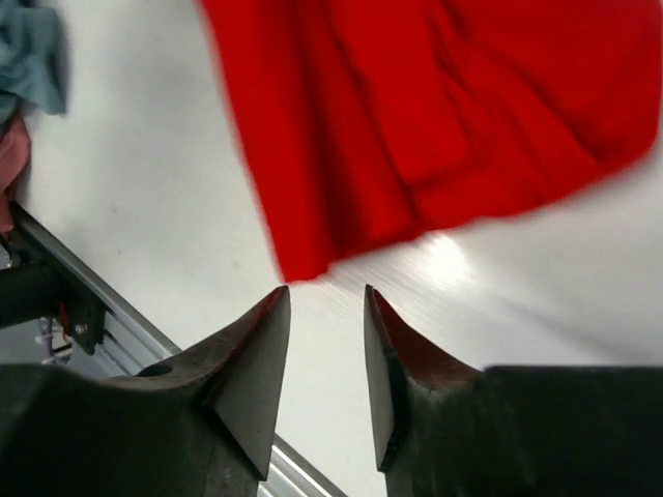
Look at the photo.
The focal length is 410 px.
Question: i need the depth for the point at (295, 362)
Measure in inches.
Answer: The point at (295, 362) lies at roughly 10.9 in from the camera.

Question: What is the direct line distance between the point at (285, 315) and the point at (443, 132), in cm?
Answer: The direct distance between the point at (285, 315) and the point at (443, 132) works out to 10.7 cm.

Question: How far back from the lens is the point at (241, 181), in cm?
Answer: The camera is separated from the point at (241, 181) by 27.3 cm.

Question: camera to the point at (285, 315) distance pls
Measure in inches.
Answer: Along the camera's viewing axis, the point at (285, 315) is 5.7 in out.

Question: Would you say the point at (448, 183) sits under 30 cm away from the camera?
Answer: yep

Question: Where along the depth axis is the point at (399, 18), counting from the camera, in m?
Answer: The distance between the lens and the point at (399, 18) is 0.181 m.

